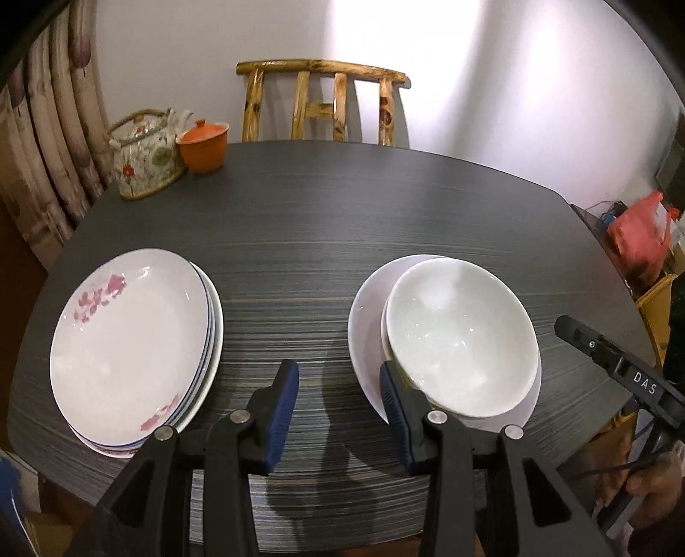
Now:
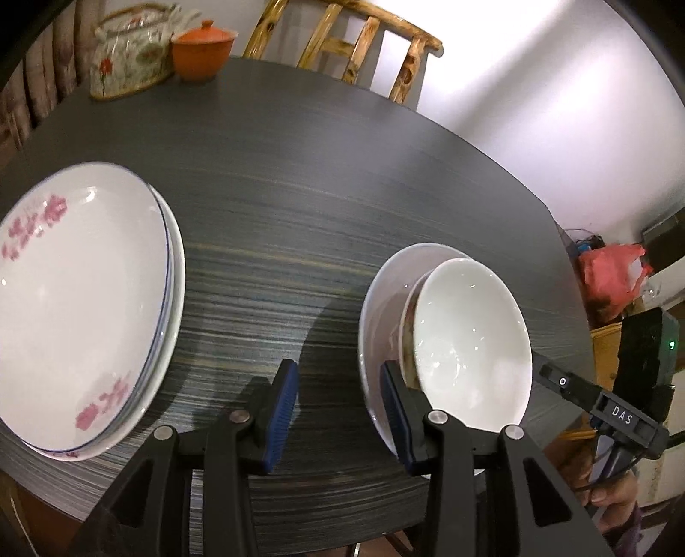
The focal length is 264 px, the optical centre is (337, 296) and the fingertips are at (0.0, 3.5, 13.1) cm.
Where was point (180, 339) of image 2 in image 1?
[224, 368]
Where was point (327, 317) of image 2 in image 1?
[343, 338]
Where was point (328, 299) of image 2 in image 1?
[342, 324]
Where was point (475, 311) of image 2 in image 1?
[467, 300]
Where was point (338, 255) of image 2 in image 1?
[348, 288]
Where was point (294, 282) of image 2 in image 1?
[314, 316]
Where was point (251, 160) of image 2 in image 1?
[268, 229]
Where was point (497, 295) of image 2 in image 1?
[484, 284]
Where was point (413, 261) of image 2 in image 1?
[396, 272]
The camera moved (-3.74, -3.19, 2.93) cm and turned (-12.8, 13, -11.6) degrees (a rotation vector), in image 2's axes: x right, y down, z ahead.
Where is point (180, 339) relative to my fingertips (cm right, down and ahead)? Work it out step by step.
Match in image 1: (224, 368)
Lens distortion: significant, but it mostly cancels in the depth
Corrected for the turn = (224, 368) rotated by (12.8, -13, 11.6) degrees = (141, 280)
Parallax in y = 280 - 339 = -59 px
Pixels from centre = 280 - 296 = -16 px
Depth = (focal length * move down - pixels from centre * move ahead) / parallax = (264 * (-3.19) - (-16) * 2.93) / (-59) = (-842.16 - (-46.88)) / (-59) = -795.28 / (-59) = 13.5 cm
Right of the camera: about -9.4 cm
Down from the camera: about 2.5 cm
From the fingertips = (right, down, depth) - fingertips = (-9.4, 2.5, 13.5) - (0.0, 3.5, 13.1) = (-9.4, -1.0, 0.4) cm
Between the fingers? no
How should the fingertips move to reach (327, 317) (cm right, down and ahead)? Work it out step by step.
Match in image 1: (343, 338)
Lens distortion: small
Corrected for the turn = (343, 338) rotated by (12.8, -13, 11.6) degrees = (280, 273)
Parallax in x = 280 - 327 = -47 px
Pixels from centre = 280 - 337 = -57 px
Depth = (focal length * move right - pixels from centre * move ahead) / parallax = (264 * (-3.74) - (-57) * 2.93) / (-47) = (-987.36 - (-167.01)) / (-47) = -820.35 / (-47) = 17.5 cm
Right of the camera = (x - centre x) * depth / focal length = (327 - 337) * 17.5 / 264 = -0.7 cm
Down from the camera = (y - centre y) * depth / focal length = (317 - 296) * 17.5 / 264 = 1.4 cm
From the fingertips = (right, down, depth) - fingertips = (-0.7, 1.4, 17.5) - (0.0, 3.5, 13.1) = (-0.7, -2.1, 4.4) cm
Between the fingers? no
